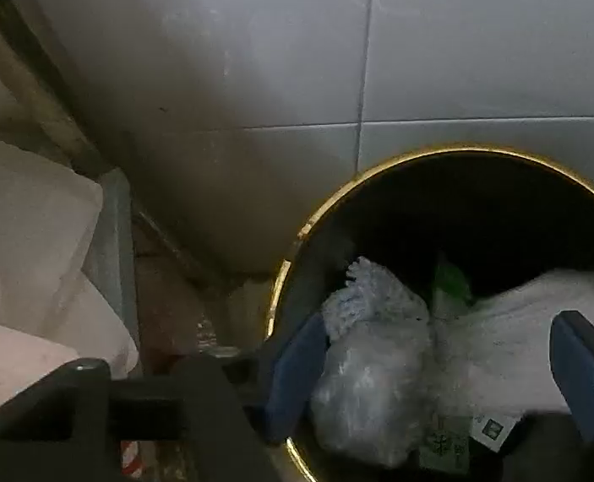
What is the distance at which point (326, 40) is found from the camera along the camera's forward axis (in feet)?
1.013

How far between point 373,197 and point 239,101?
0.099 meters

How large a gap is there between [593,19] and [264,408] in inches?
11.04

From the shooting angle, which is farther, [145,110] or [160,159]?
[160,159]

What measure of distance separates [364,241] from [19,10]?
0.833 feet

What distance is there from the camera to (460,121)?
399 millimetres

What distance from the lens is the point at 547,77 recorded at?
33.8 centimetres

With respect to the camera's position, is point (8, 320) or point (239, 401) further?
point (8, 320)

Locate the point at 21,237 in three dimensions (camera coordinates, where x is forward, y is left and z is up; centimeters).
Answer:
(34.0, 16.0, -0.1)

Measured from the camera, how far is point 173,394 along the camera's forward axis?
3.60 inches

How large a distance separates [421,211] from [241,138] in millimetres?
129

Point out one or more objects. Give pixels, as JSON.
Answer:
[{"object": "crumpled clear plastic bag", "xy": [374, 385]}]

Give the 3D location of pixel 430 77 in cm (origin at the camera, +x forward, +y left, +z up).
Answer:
(34.5, -7.5, 9.3)

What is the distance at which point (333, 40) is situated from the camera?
30.9 centimetres

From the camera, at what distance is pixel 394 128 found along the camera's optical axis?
0.407 m

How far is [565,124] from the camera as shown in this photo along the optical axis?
395 mm

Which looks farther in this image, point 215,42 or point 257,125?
point 257,125

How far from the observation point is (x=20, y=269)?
1.084 feet
